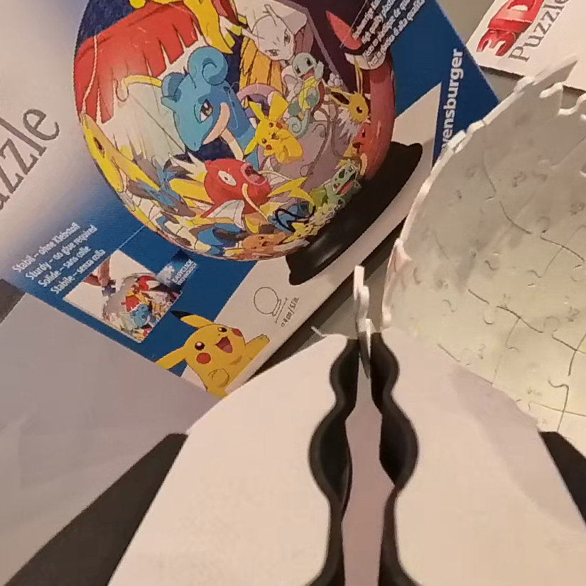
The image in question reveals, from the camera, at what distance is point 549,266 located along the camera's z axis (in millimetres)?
196

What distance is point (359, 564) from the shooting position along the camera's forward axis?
225mm

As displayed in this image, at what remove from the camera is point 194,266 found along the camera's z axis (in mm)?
259

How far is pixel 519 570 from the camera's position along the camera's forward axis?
63 millimetres

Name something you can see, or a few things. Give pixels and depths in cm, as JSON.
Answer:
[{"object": "half-built puzzle ball", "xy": [530, 276], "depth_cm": 19.7}]
